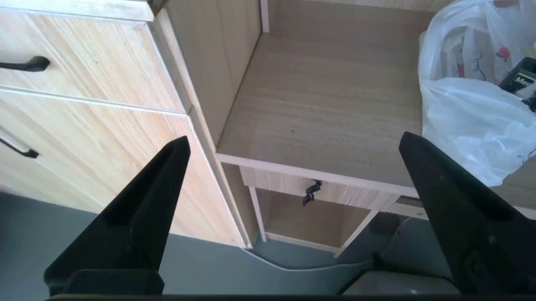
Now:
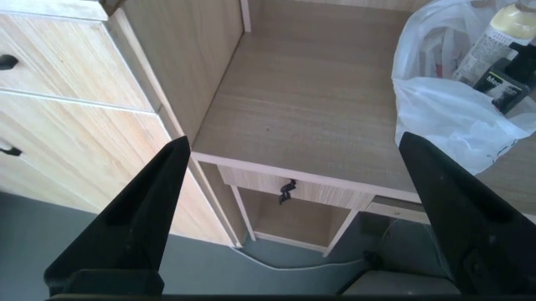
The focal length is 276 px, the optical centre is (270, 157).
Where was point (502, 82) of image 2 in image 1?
[533, 82]
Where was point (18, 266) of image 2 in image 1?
[27, 268]
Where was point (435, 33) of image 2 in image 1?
[456, 33]
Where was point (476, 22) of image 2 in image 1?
[500, 23]
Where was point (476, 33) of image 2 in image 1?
[500, 33]
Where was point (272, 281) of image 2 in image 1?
[284, 282]
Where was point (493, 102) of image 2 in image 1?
[525, 102]
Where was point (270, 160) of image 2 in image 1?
[296, 161]
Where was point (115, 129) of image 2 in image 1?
[141, 130]
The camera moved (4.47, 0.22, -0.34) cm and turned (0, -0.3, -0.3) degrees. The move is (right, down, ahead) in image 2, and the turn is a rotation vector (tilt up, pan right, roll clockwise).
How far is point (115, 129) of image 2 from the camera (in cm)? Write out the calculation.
In image 1: (141, 130)
Lens distortion: small
Corrected for the turn = (141, 130) rotated by (0, 0.3, 0.3) degrees = (143, 129)
Parallax in x = 143 - 115 = 28 px
Pixels from centre = 143 - 270 = -127 px
Depth = (focal length * move right - pixels from centre * move ahead) / parallax = (276 * 4.47 - (-127) * (-0.34)) / 28 = (1233.72 - 43.18) / 28 = 1190.54 / 28 = 42.5 cm
